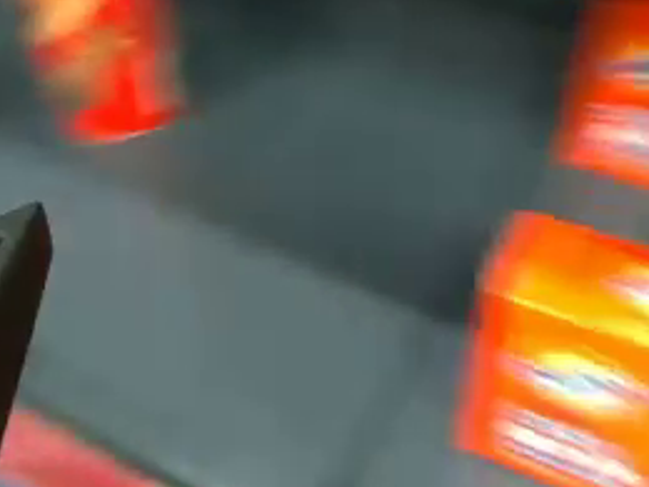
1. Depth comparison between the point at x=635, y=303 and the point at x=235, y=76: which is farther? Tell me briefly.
The point at x=235, y=76 lies farther out.
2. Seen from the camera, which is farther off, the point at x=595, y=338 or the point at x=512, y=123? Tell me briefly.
Probably the point at x=512, y=123.
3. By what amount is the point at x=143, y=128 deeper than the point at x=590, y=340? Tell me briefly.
Depth difference is 20.9 centimeters.
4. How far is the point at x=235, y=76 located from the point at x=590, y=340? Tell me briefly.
29.8 centimeters or so.
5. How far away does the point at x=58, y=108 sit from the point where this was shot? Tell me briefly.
48.7 centimeters, roughly.
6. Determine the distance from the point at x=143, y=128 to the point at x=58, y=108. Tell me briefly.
That's roughly 6.0 centimeters.
